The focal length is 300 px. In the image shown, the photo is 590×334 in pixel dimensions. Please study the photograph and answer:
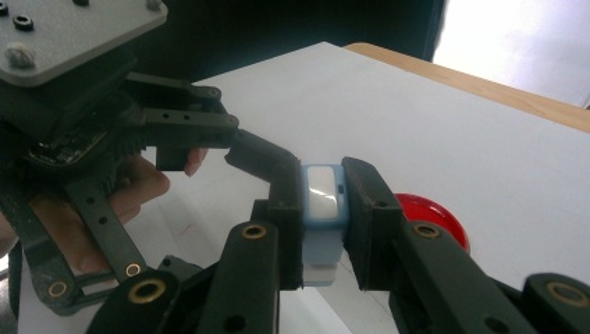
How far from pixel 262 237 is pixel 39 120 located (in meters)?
0.098

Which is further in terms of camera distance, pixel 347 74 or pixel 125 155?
pixel 347 74

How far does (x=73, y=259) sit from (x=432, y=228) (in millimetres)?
119

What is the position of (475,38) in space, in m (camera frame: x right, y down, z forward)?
(0.857, -0.609, 1.424)

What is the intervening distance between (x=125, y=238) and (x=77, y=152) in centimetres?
4.0

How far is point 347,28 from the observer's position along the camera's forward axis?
54.44 inches

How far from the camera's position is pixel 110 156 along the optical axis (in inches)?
5.28

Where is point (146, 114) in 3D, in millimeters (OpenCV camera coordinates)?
(-70, -25, 144)

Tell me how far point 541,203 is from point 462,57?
1.538 meters

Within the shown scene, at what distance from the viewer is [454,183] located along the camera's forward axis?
26.9 cm

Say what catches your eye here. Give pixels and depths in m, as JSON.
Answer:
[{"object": "stamp", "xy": [320, 202], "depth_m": 0.090}]

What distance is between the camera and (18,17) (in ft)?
0.301

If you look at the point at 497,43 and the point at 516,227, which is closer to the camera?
the point at 516,227

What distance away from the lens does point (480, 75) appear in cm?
148.6

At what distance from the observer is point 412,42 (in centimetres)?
122.4

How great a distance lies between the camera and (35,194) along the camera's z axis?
113 mm

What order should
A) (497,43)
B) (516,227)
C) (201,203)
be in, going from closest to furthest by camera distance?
1. (516,227)
2. (201,203)
3. (497,43)

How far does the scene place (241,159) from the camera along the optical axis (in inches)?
6.63
